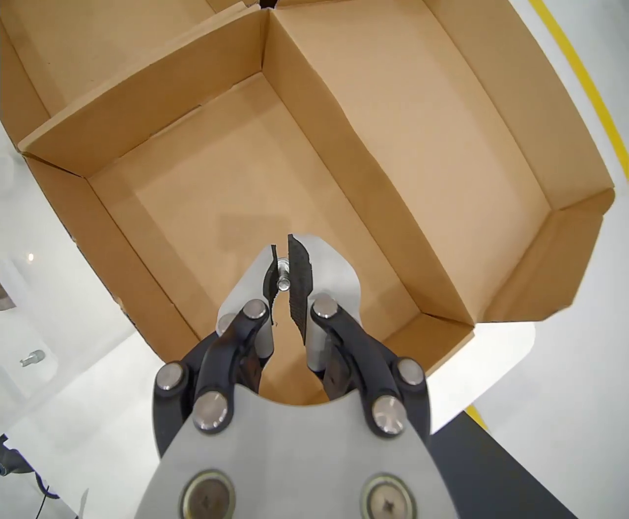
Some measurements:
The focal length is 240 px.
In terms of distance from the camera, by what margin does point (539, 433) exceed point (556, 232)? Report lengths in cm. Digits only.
88.0
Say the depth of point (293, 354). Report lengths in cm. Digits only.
24.5
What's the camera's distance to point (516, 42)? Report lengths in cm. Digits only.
20.7
